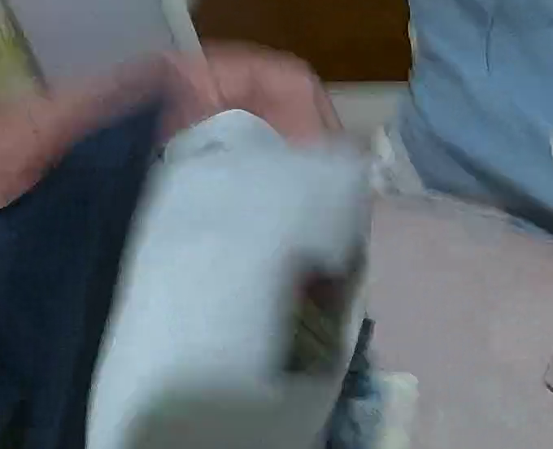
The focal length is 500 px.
**Is the distance from the camera to the point at (119, 36) smaller than the distance from the camera to the point at (461, 185)?**
no

**Which sits in front relative to the camera, the point at (107, 58) or the point at (373, 14)?**
The point at (373, 14), by the look of it.

**What's the camera's distance to the point at (432, 116) in mm? No need to be exact.**
563mm, roughly.

**From the camera, how far is the point at (427, 364) in mm? No need to be exact.**
I'd estimate 349mm.

**Distance of the point at (382, 289) from camera < 800mm?**
yes

**From the point at (119, 36), how far is the point at (373, 14) in mm? No need to be exact.**
Best guess: 679mm.

